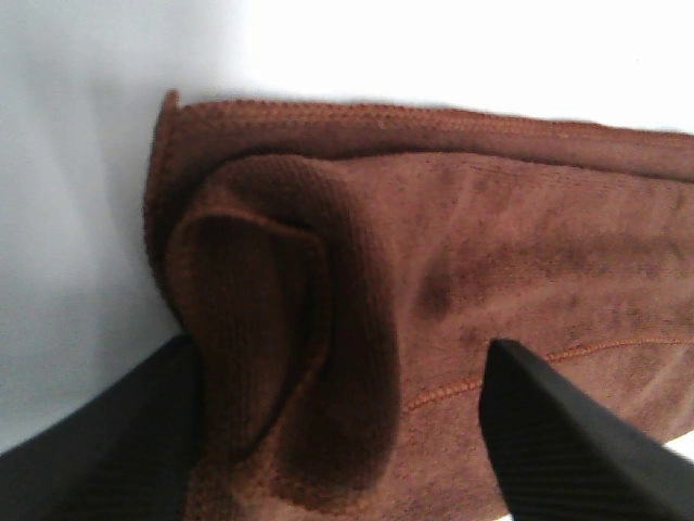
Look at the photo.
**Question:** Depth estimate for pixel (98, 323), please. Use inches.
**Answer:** Close to 4.4 inches.

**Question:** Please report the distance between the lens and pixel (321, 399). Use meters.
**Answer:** It's 0.112 meters away.

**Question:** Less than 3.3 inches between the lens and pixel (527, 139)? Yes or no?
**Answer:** No.

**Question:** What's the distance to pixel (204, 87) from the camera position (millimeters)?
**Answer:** 115 millimeters, roughly.

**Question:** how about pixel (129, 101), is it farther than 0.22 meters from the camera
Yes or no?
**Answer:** No.

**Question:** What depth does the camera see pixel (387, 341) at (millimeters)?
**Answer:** 106 millimeters from the camera.

